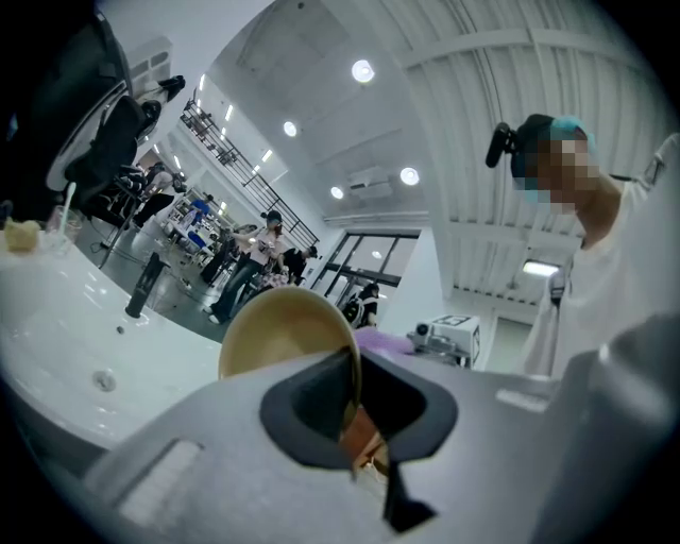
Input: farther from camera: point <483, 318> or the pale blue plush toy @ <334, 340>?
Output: not found
Input: Find a bowl. Give the pixel, then the depth in m.
Output: <278, 330>, 0.13 metres
Input: Point <397, 204> vs point <362, 141>: how much deeper into the scene is the first, in m?
Output: 1.12
